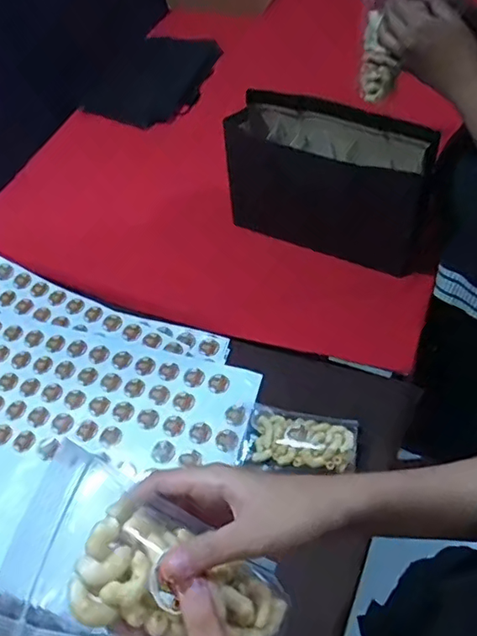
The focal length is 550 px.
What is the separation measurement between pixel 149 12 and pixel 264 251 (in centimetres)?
73.5

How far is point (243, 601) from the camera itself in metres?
0.322

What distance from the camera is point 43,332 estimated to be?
86.8 centimetres

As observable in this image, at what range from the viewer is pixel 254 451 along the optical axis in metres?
0.724

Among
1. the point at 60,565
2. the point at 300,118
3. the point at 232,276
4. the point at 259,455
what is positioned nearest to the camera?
the point at 60,565

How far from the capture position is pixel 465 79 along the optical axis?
62.0 centimetres

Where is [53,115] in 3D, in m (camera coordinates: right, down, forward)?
(-0.377, -0.413, 1.110)

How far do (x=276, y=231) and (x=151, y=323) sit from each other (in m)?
0.256

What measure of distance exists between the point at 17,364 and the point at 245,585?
0.625 metres

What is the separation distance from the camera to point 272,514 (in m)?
0.323

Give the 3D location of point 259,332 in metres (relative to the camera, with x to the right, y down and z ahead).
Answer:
(0.048, 0.032, 1.210)

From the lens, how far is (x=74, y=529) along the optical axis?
0.308 m

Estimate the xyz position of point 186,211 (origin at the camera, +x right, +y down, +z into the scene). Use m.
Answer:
(-0.104, -0.215, 1.101)

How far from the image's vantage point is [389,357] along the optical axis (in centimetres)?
109.9

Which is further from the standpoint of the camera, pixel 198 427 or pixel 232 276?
pixel 232 276

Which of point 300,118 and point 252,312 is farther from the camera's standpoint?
point 252,312

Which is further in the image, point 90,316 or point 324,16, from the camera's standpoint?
point 90,316

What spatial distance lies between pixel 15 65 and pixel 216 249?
20.57 inches

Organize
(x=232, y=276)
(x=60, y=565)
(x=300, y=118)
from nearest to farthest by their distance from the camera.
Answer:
(x=60, y=565), (x=300, y=118), (x=232, y=276)

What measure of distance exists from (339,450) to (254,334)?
552mm

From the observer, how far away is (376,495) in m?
0.345

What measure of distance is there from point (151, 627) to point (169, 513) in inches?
2.40

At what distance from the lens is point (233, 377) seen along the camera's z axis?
2.594ft
